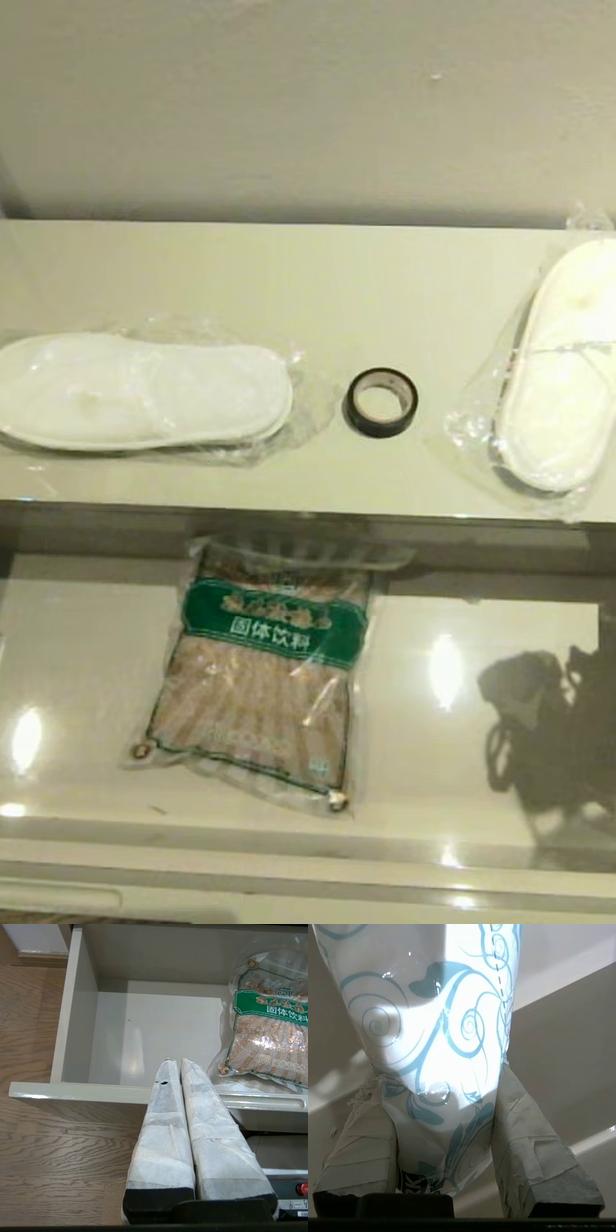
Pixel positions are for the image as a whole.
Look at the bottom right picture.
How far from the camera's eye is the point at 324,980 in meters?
0.17

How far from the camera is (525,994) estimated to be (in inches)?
10.09

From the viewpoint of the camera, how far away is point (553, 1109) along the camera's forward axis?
0.20 m

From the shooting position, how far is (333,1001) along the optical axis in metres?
0.18

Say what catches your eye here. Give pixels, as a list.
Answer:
- flat white packet [434,1022]
